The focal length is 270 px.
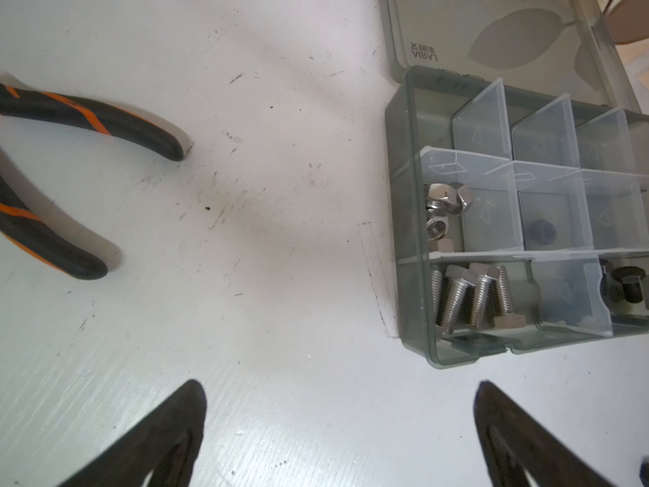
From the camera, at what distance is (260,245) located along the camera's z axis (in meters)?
0.197

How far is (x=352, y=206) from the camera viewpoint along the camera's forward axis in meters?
0.218

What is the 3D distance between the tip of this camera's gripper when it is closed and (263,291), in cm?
11.0

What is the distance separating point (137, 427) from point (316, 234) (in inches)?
5.85

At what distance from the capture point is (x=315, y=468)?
18.5 cm

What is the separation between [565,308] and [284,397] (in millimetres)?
239

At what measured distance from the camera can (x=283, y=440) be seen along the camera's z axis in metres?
0.183

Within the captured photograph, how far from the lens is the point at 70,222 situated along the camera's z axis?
173 mm

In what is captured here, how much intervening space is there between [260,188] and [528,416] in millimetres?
186

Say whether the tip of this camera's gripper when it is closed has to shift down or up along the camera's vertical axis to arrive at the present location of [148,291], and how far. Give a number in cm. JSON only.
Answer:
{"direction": "up", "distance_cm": 2.2}

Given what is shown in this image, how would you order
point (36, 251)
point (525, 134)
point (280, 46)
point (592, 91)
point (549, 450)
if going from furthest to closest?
1. point (592, 91)
2. point (525, 134)
3. point (280, 46)
4. point (36, 251)
5. point (549, 450)

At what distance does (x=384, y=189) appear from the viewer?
0.745 feet

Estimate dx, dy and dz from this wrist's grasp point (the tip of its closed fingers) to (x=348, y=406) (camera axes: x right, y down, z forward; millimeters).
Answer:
(12, 59, 100)

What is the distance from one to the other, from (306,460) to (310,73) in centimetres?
27.1

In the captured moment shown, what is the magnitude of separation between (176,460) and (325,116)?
21.6cm

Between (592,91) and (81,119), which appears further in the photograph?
(592,91)

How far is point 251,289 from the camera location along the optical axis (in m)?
0.191

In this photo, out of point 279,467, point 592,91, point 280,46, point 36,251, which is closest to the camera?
point 36,251

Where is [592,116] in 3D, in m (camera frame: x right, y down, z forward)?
(0.266, -0.118, 0.253)

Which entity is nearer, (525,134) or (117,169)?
(117,169)

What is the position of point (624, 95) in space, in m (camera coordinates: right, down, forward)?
(0.340, -0.157, 0.285)

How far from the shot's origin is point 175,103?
19.7 cm

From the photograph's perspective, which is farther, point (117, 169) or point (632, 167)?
point (632, 167)

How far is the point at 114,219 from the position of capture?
17.9 cm

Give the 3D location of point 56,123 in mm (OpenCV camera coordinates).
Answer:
(-160, -68, 173)

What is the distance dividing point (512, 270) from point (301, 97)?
0.780 ft

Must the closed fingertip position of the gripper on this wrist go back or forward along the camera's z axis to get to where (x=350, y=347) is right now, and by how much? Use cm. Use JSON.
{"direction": "forward", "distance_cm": 10.6}
